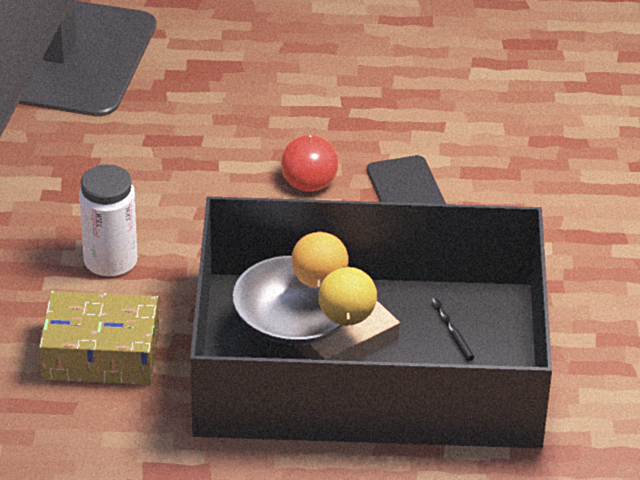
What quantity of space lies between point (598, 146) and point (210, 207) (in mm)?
544

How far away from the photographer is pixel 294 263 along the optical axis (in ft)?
8.528

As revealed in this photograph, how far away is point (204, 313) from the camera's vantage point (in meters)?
2.607

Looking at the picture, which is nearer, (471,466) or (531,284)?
(471,466)

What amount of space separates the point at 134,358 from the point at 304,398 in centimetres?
20.5

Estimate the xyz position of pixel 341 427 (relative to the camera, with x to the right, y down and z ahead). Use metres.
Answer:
(0.023, 0.202, 2.512)

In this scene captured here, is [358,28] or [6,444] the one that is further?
[358,28]

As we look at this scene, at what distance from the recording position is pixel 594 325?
105.05 inches

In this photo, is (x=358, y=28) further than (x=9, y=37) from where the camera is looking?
Yes

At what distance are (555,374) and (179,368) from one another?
42.0 cm

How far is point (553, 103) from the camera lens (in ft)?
9.741

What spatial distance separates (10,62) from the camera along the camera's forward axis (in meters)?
2.738

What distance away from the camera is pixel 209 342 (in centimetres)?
263.3

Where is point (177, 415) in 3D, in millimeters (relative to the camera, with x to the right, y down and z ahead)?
(-156, 192, 2552)

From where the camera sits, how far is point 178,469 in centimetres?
249.3

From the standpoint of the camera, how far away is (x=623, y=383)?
8.530 feet

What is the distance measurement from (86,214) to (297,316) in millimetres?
269

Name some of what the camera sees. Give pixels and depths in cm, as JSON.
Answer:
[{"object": "jar", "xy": [108, 220], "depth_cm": 265.0}]
